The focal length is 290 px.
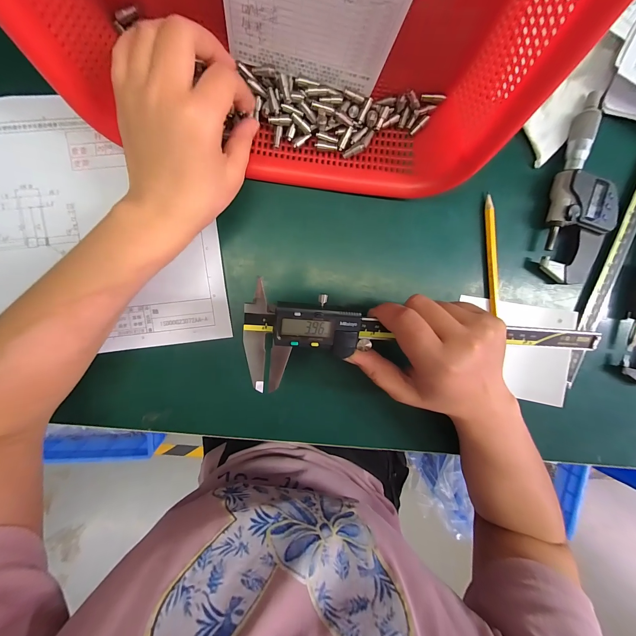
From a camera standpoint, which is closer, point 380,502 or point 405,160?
point 405,160

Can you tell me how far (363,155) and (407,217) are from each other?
2.58 inches

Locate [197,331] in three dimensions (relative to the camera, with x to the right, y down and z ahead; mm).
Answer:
(-107, 12, 259)

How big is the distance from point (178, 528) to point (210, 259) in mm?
213

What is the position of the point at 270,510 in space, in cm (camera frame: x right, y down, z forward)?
(-3.8, 15.3, 23.1)

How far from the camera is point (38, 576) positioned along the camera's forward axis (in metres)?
0.170

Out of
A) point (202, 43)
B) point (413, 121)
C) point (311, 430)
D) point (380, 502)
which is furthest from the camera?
point (380, 502)

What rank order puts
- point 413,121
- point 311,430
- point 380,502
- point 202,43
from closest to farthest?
1. point 202,43
2. point 413,121
3. point 311,430
4. point 380,502

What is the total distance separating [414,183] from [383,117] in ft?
0.191

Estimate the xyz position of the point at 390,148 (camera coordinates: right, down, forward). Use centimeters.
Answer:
(6.2, -14.5, 24.9)

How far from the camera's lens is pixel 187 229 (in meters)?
0.206

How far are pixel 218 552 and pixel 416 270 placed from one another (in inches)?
10.59

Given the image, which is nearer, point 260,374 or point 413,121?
point 260,374

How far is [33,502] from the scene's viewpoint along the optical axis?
0.198 m

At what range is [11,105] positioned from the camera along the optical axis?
0.230 m

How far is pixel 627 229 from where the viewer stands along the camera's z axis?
269mm

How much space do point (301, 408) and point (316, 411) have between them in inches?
0.62

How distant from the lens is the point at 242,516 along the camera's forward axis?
22.3 centimetres

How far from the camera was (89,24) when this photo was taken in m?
0.186

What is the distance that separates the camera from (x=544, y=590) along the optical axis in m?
0.210

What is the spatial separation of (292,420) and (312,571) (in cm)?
11.2

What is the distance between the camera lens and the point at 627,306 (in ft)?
0.931

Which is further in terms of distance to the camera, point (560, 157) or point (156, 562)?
point (560, 157)
